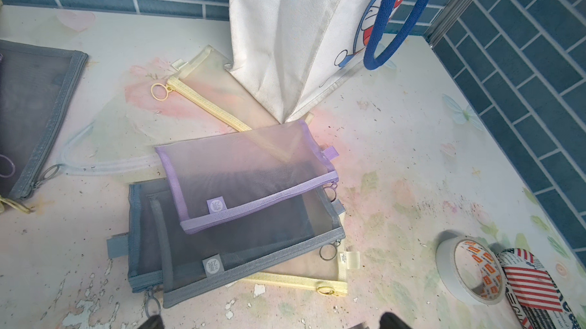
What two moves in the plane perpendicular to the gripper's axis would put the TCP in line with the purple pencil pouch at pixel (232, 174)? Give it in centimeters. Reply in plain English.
The sideways and vertical offset from the gripper's axis to the purple pencil pouch at pixel (232, 174) is 5.7 centimeters left and 3.2 centimeters down.
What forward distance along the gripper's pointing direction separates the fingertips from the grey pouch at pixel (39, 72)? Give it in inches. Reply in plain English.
The remaining forward travel before the fingers are even with the grey pouch at pixel (39, 72) is 11.2 inches.
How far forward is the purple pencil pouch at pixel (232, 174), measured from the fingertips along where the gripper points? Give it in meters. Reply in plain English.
The forward distance from the fingertips along the gripper's pointing direction to the purple pencil pouch at pixel (232, 174) is 0.229 meters.
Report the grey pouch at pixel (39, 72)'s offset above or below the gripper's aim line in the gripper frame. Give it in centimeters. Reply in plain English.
The gripper's vertical error to the grey pouch at pixel (39, 72), expressed in its own frame, is 9.2 centimeters up.
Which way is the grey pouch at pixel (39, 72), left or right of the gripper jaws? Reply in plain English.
With the gripper as reference, the grey pouch at pixel (39, 72) sits to the left.
